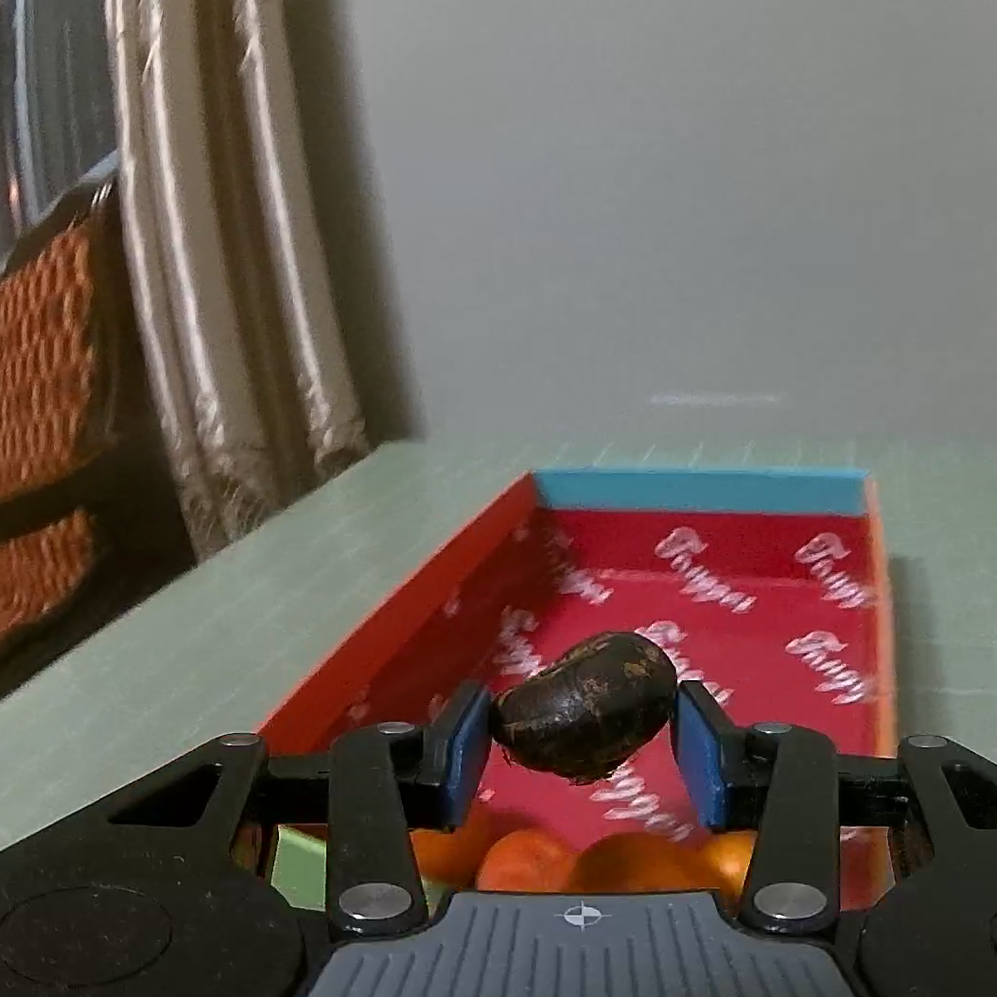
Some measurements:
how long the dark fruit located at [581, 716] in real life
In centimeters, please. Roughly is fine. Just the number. 4
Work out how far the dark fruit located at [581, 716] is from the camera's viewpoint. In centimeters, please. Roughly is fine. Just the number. 14
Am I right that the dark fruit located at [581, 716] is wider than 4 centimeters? Nope.
